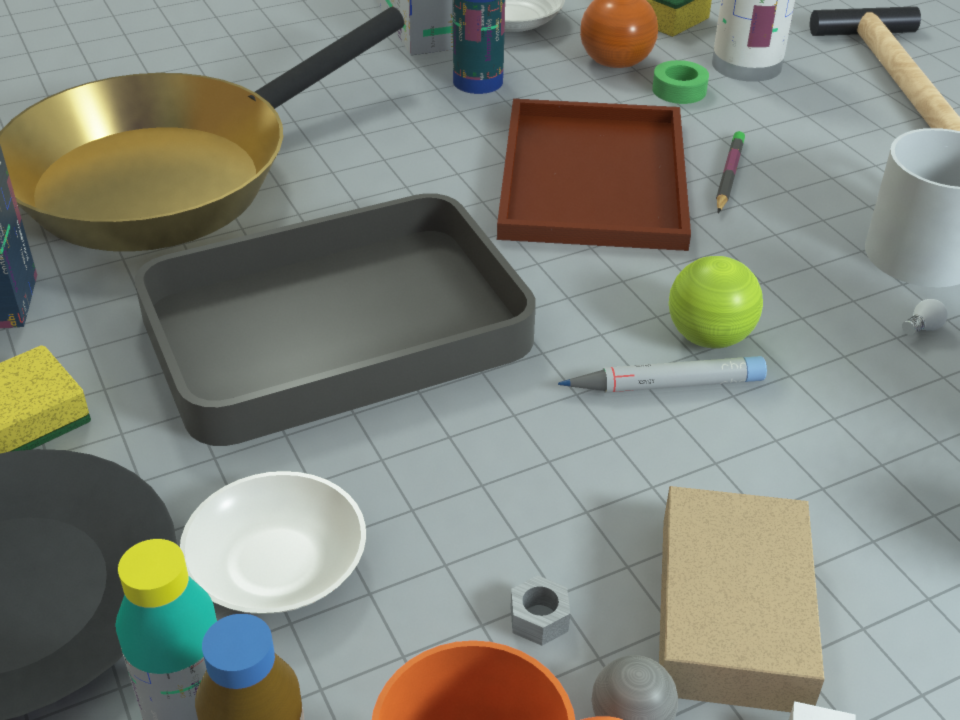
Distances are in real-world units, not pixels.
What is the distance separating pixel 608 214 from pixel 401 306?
0.686 feet

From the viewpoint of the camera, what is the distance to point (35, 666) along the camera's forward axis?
0.660m

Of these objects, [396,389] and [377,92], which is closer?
[396,389]

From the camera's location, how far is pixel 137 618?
559mm

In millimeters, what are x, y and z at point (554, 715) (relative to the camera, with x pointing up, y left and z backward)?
(-163, -34, -553)

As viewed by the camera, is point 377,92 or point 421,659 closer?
point 421,659

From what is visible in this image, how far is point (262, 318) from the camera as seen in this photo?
896mm

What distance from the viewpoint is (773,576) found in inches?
26.67

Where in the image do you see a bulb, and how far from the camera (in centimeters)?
[926,317], 88.3 centimeters

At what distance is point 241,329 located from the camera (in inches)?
34.88

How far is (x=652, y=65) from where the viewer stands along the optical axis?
1215 mm

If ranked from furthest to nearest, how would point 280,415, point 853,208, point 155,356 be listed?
point 853,208, point 155,356, point 280,415

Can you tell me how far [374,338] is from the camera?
0.880m

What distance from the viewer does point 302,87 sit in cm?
109.0

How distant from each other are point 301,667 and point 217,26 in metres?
0.816

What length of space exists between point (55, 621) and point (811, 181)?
71.5 centimetres

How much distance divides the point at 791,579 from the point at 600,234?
377mm

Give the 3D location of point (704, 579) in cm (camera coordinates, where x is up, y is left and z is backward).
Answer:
(-12.3, -12.6, -67.5)

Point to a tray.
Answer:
(595,176)
